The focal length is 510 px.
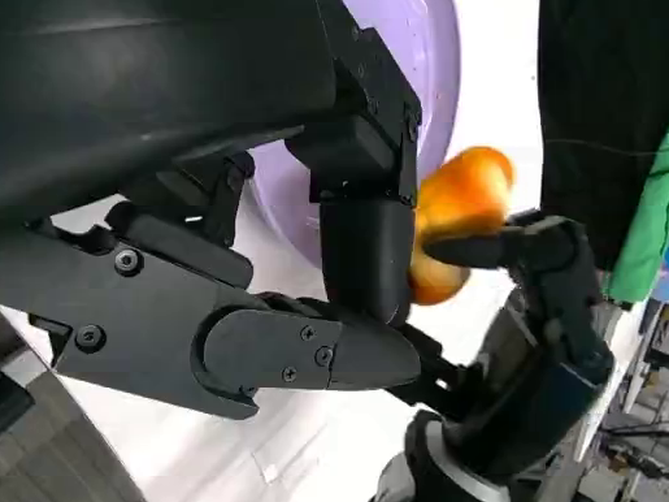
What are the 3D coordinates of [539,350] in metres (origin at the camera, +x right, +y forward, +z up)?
(0.080, 0.198, -0.039)

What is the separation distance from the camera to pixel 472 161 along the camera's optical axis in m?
0.233

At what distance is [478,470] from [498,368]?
4.3 cm

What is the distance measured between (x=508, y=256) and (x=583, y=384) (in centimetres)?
5.7

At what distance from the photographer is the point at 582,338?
0.634ft

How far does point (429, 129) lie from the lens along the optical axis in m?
0.347

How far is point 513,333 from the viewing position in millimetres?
221

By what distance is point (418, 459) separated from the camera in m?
0.229

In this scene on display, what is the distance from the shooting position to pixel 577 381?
0.188 metres

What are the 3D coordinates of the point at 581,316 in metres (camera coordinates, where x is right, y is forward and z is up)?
(0.096, 0.197, -0.026)

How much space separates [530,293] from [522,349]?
24mm

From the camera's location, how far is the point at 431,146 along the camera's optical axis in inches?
13.70

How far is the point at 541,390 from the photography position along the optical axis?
0.193m

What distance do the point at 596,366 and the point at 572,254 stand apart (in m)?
0.044

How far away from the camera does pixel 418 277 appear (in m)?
0.236

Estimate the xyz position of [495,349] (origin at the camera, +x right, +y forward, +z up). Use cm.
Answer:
(7.4, 23.3, -4.5)
